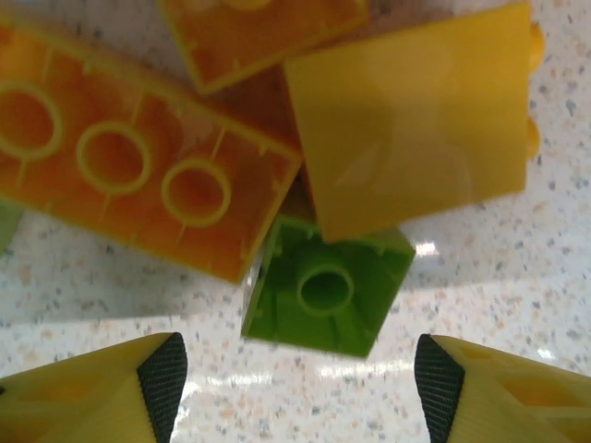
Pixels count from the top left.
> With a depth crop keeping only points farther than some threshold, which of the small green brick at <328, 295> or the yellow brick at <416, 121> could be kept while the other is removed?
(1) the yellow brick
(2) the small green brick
2
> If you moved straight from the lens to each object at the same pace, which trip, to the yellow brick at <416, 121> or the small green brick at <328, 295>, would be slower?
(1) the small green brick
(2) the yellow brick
1
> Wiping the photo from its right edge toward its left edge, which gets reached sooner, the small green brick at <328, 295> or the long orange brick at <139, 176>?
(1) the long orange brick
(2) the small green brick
2
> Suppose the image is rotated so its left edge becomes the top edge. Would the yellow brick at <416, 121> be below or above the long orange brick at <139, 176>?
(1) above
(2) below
2
